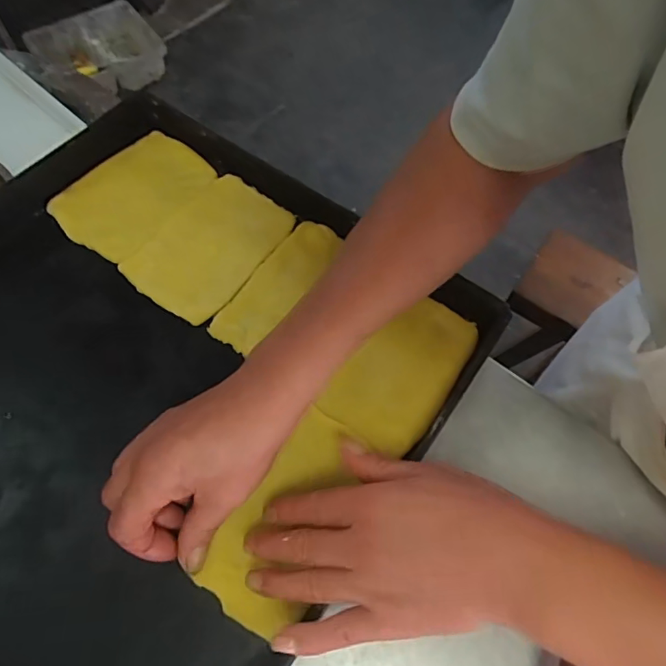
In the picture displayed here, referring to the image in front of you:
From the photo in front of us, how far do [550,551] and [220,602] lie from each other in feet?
0.699

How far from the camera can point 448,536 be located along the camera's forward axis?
268 mm

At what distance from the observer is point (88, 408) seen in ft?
1.315

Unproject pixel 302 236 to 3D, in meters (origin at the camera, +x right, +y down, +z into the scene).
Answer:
(-0.028, -0.089, 0.473)

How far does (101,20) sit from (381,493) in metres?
1.928

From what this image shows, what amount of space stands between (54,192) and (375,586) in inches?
17.35

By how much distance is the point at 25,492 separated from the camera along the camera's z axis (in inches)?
14.33

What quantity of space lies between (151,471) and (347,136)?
1553mm

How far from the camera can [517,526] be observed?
0.862 feet

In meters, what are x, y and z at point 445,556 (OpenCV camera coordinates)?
(0.058, 0.116, 0.265)

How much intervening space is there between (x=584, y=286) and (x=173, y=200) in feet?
1.751

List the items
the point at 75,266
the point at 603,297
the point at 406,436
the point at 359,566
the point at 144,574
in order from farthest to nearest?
the point at 603,297
the point at 75,266
the point at 406,436
the point at 144,574
the point at 359,566

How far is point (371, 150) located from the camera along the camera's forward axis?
1.698m

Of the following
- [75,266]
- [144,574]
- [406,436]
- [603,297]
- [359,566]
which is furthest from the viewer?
[603,297]

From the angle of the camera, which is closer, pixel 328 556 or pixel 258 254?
pixel 328 556

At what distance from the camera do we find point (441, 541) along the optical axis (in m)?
0.268

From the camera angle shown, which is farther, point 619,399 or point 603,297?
point 603,297

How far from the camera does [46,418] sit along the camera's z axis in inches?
15.62

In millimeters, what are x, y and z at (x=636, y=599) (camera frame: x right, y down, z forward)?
(143, 125, 239)

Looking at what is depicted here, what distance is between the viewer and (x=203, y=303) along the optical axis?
0.444m

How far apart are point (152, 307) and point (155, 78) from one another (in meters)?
1.651

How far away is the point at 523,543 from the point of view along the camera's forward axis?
0.258 metres

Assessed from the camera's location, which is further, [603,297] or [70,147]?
[603,297]
